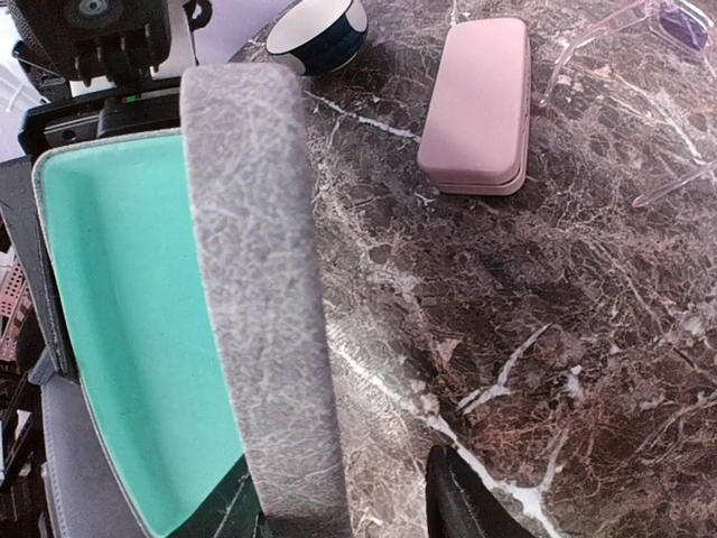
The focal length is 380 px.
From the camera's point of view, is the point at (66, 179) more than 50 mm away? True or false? True
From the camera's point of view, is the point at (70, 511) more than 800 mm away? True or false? False
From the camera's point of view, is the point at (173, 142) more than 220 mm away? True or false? False
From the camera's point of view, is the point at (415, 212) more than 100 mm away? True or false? True
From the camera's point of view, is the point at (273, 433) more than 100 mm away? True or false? False
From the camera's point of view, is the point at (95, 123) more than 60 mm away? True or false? True
